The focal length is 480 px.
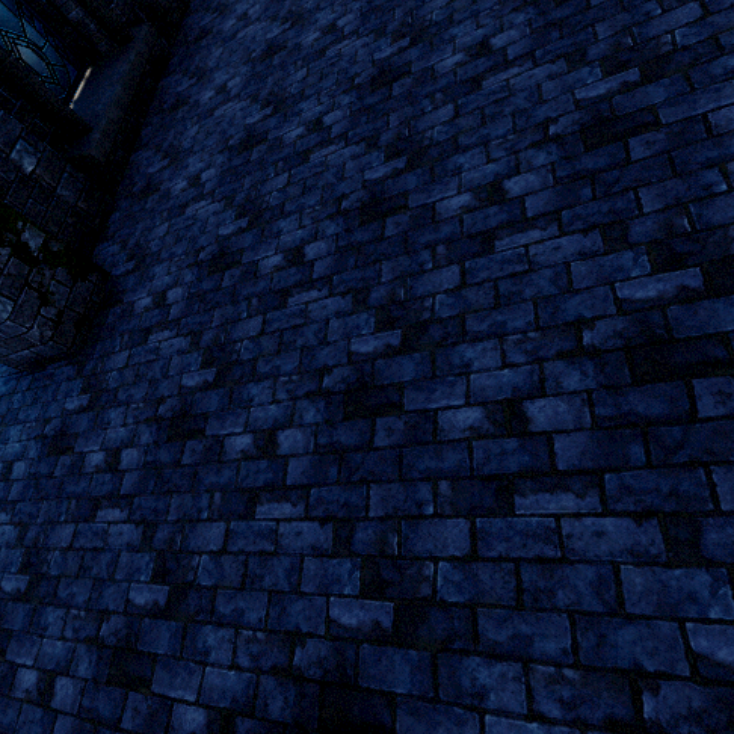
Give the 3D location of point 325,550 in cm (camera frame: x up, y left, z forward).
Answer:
(-97, 23, 255)

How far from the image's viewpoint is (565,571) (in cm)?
203

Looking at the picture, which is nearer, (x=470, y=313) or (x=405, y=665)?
(x=405, y=665)

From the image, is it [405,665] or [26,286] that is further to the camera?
[26,286]

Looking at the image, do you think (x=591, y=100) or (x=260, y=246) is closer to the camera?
(x=591, y=100)

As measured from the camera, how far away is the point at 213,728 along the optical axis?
2.41 m

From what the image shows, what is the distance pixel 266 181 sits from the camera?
4363 mm

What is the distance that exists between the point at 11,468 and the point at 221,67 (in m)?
5.18

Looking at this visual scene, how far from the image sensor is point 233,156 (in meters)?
4.86

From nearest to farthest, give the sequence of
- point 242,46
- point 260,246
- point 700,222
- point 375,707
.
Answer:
point 375,707
point 700,222
point 260,246
point 242,46

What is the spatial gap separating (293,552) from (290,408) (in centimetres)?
88

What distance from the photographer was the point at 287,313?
11.4ft

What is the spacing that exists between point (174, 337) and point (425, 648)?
303cm

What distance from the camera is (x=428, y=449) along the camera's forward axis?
8.32ft

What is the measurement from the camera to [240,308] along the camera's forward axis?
3.75 metres

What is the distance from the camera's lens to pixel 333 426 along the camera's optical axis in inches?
113

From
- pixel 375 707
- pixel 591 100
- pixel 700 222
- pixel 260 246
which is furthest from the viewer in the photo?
pixel 260 246

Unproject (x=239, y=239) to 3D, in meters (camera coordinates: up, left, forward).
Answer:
(1.11, 1.12, 4.17)

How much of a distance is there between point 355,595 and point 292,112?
4.33m

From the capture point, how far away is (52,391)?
4.55 m

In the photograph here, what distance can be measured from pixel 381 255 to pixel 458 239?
536 millimetres

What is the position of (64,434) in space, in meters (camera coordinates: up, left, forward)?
(-0.59, 2.67, 4.15)

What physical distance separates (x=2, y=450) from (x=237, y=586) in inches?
132
